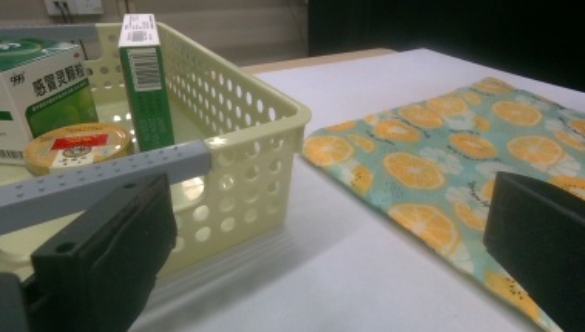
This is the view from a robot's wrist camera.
How far is the small round tin at (76, 145) from where the picture was taken? Answer in a sentence.

It's 24.8 cm away.

How far is the pale yellow perforated basket at (253, 136) from where the picture was taken? Answer in a sentence.

It's 16.0 cm away.

How far is the surface at (304, 240) from where the picture was taken? Answer in a sentence.

It's 22.3 cm away.

How far is the surface at (525, 159) from where the picture was taken? Answer in a sentence.

It's 31.2 cm away.

How far is the surface at (272, 182) from where the picture was taken? Answer in a sentence.

It's 20.2 cm away.

How far is the surface at (173, 121) from where the picture was taken? Answer in a sentence.

It's 34.2 cm away.

